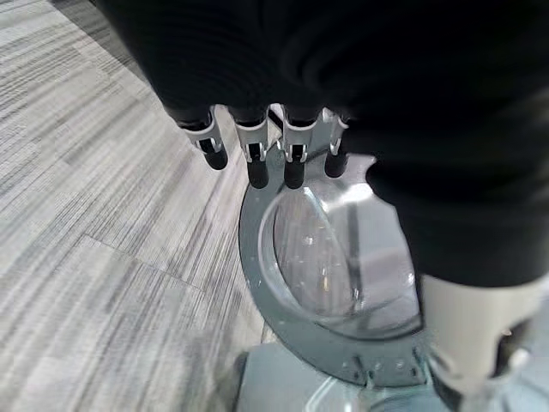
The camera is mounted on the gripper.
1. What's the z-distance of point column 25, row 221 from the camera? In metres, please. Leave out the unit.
0.456
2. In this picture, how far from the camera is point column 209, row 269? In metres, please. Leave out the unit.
0.642
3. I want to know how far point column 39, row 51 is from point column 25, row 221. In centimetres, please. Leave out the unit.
42.7
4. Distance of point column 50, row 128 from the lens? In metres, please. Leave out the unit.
0.548
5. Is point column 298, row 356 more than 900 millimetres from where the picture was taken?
No.
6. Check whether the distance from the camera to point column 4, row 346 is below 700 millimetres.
Yes.
